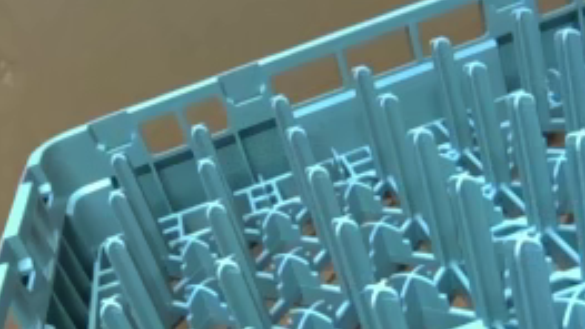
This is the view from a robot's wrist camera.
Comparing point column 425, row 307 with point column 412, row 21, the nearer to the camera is point column 425, row 307.
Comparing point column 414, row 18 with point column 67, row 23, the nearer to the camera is point column 414, row 18.
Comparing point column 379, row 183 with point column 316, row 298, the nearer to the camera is point column 316, row 298.
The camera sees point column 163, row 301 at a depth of four hundred twenty-nine millimetres.
